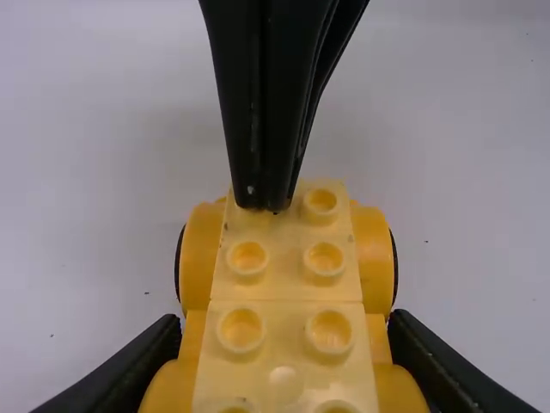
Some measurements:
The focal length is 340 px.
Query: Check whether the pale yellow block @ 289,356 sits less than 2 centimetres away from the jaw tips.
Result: Nope
